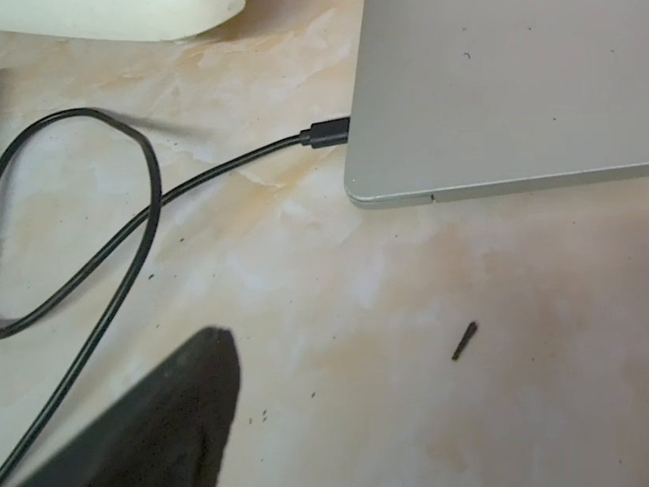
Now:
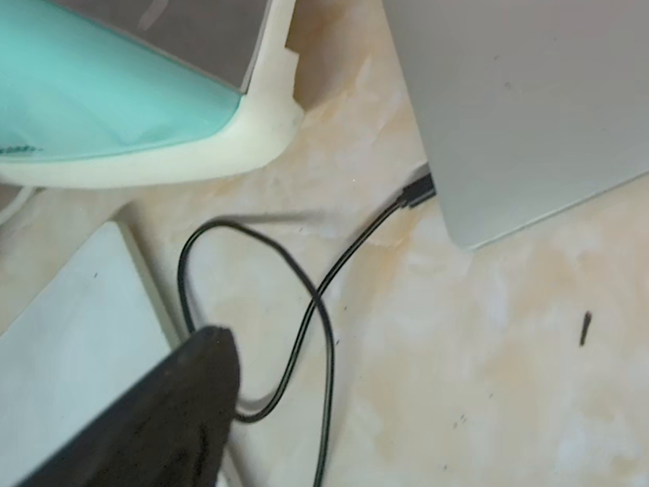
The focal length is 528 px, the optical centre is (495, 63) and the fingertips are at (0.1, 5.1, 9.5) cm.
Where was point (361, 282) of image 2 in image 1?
[215, 216]
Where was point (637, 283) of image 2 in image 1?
[545, 304]
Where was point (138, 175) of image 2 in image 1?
[35, 9]
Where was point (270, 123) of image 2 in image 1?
out of view
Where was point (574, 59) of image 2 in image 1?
[542, 58]
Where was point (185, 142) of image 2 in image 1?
out of view
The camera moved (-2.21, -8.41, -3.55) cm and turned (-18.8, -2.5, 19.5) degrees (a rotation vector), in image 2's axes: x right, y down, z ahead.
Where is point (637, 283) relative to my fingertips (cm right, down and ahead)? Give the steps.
Same point in image 1: (545, 304)
Lens distortion: small
With the camera's turn undone = (545, 304) rotated by (18.8, 2.5, -19.5) degrees = (607, 89)
Disparity in y = 89 - 283 = -194 px
Pixels from centre = 89 - 63 = 26 px
Depth = (focal length * move down - pixels from centre * move ahead) / disparity = (528 * (-8.41) - 26 * (-3.55)) / (-194) = (-4440.48 - (-92.3)) / (-194) = -4348.18 / (-194) = 22.4 cm
Right of the camera ~ 6.0 cm
Down from the camera ~ 8.7 cm
Offset = (right, down, depth) - fingertips = (6.0, 8.7, 22.4) - (0.1, 5.1, 9.5) = (5.9, 3.6, 12.9) cm
Between the fingers? no
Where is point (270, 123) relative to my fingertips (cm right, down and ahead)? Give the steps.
Same point in image 1: out of view, so can't triangulate
Estimated depth ~ 24.8 cm
Right of the camera ~ -10.6 cm
Down from the camera ~ 2.6 cm
Offset = (right, down, depth) - fingertips = (-10.6, 2.6, 24.8) - (0.1, 5.1, 9.5) = (-10.7, -2.5, 15.3) cm
Between the fingers? no
